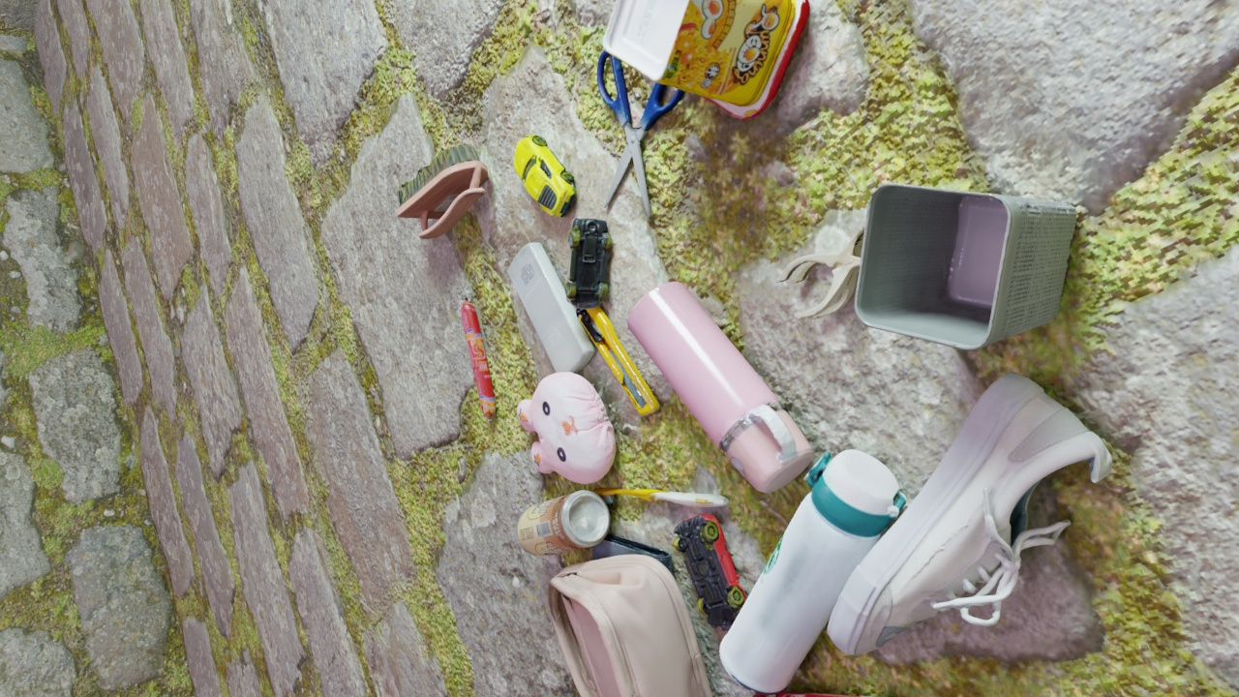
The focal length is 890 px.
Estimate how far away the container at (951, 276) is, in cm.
55.9
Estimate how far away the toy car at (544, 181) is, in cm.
94.0
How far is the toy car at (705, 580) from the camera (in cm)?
82.0
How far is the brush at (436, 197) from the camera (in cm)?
105.0
